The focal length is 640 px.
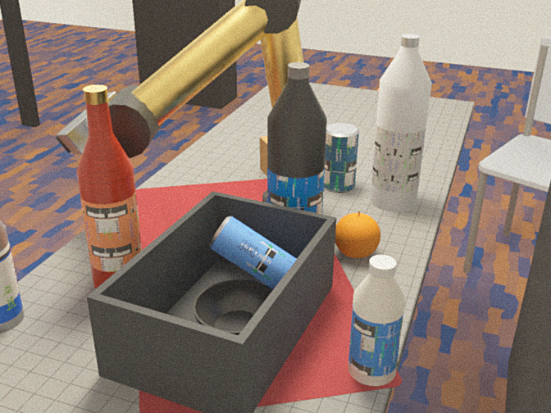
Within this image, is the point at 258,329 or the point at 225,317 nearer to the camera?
the point at 258,329

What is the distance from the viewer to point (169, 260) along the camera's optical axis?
0.883 m

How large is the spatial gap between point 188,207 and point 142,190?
11.9 centimetres

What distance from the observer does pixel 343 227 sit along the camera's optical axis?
3.335 feet

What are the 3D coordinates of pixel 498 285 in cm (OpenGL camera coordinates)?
(85.0, -30.1, -244.8)

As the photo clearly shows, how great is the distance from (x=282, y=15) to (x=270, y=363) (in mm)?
517

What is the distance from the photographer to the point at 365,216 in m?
1.026

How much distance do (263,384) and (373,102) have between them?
1124 mm

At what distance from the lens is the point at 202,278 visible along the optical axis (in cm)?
98.4

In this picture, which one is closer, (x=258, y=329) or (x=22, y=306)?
(x=258, y=329)

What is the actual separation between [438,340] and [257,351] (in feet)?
5.168

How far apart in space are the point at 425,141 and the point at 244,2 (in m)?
0.666

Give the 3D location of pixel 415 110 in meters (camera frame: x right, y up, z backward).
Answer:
(0.237, 0.164, -1.094)

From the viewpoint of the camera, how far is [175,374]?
73.8 centimetres

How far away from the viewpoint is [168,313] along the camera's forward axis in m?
0.906

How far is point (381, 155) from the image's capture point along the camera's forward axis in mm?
1150

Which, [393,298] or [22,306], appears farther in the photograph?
[22,306]

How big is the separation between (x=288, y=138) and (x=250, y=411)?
0.381 metres

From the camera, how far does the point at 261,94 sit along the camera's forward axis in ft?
5.839

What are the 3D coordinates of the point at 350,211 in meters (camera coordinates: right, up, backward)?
(0.138, -0.008, -1.187)

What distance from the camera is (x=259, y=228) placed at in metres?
0.967
